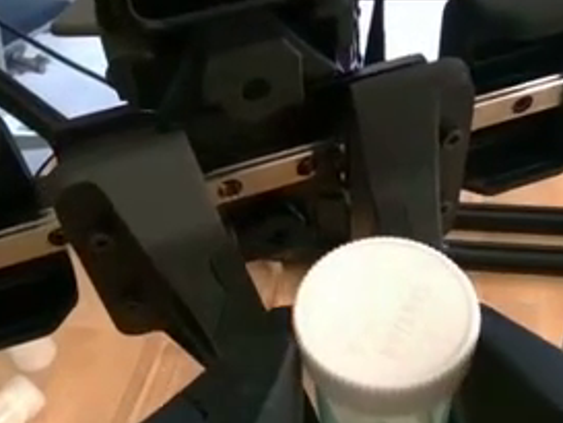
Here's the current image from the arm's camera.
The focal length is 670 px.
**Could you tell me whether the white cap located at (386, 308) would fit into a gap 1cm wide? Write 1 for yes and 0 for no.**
0

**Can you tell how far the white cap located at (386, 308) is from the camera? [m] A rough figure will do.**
The depth of the white cap located at (386, 308) is 0.09m.

